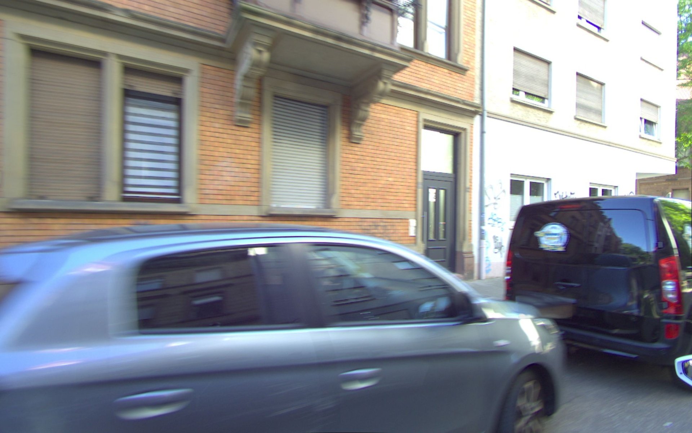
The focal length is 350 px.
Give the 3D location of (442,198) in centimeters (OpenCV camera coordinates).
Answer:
(220, -47, 830)

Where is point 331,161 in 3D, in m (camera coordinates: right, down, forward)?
(-0.32, -1.02, 6.54)

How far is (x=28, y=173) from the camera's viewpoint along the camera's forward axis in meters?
4.53

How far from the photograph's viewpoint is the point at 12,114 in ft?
14.3

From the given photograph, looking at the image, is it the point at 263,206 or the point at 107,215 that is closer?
the point at 107,215

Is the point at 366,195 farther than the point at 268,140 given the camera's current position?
Yes

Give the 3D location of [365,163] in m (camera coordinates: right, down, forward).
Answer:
(0.33, -1.04, 6.92)

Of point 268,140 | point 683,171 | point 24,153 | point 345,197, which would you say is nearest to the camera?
point 24,153

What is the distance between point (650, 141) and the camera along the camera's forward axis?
13552 mm

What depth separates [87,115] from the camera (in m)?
4.85

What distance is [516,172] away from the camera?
370 inches

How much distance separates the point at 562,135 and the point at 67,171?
11.8 metres

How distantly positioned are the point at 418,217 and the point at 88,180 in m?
5.90

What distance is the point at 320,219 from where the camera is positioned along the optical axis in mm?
6455

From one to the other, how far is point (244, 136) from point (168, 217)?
5.42ft

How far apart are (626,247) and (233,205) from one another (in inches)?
198

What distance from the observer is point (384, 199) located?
23.6 ft

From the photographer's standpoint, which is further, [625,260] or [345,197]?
[345,197]

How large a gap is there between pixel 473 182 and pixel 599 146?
619 cm

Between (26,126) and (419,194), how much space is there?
6596 mm

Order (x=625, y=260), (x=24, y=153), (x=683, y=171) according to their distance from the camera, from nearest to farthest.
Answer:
1. (x=625, y=260)
2. (x=24, y=153)
3. (x=683, y=171)

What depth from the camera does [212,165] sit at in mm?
5521

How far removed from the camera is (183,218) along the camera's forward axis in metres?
5.32
